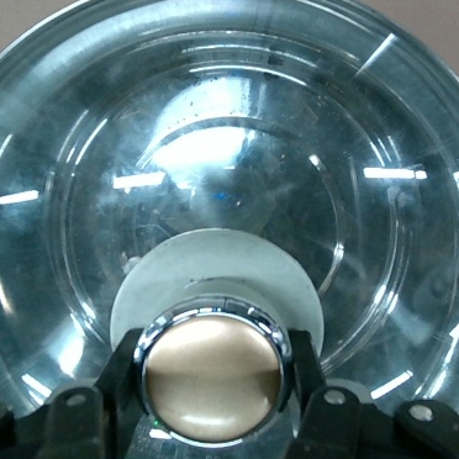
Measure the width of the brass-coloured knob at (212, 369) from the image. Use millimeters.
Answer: 37 millimeters
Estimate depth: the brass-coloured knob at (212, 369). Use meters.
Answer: 0.130 meters
